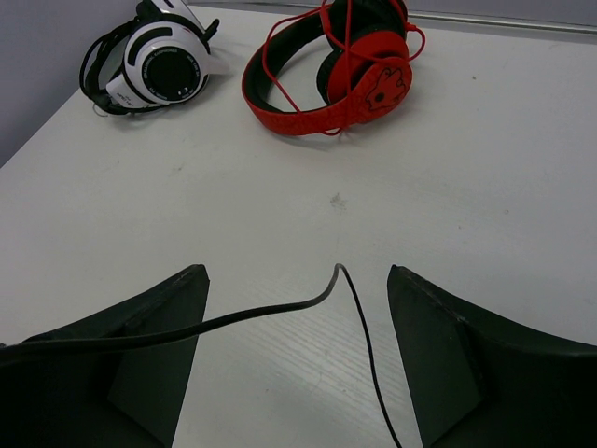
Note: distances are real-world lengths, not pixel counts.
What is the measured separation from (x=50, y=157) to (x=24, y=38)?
7.30 inches

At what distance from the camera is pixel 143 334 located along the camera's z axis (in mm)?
89

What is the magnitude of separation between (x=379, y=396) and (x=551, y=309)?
0.441ft

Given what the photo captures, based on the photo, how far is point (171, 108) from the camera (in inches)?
18.98

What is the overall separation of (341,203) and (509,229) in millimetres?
139

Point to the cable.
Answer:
(280, 309)

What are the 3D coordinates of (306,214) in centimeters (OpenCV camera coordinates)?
(1.0, -0.8, 34.5)

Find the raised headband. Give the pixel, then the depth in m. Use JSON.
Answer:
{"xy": [291, 122], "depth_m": 0.361}

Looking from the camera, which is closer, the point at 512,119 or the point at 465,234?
the point at 465,234

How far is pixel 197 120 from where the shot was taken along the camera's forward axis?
45.6 cm

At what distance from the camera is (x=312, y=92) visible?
424 millimetres

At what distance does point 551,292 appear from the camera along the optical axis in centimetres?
25.8

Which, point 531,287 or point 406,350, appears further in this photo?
point 531,287

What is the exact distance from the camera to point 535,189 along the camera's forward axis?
29.9 cm

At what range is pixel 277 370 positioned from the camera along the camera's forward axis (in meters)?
0.281

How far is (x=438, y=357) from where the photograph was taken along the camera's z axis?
0.306 feet

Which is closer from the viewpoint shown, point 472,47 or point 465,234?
point 465,234

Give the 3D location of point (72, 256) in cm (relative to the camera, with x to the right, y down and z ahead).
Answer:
(-24.3, 3.7, 39.7)

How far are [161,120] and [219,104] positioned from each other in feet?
0.266
